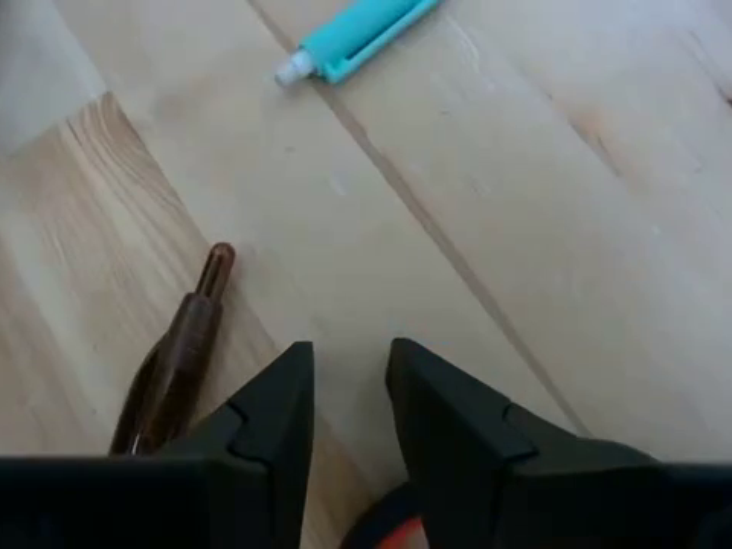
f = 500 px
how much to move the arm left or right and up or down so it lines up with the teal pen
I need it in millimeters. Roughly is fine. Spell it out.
Left by two millimetres, up by sixty-nine millimetres

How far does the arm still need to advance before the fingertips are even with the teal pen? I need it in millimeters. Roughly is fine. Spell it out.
Thirty-seven millimetres

